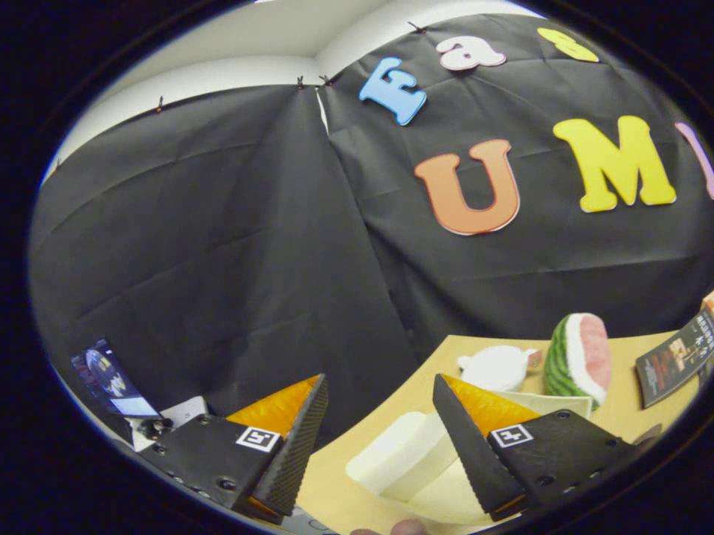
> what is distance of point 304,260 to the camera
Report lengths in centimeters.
Close to 83.0 cm.
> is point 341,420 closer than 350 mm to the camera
No.
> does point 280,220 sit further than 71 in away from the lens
No.
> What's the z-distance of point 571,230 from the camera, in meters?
That's 0.454 m.
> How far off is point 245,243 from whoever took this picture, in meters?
Around 0.753 m.
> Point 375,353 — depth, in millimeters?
Roughly 889 mm.
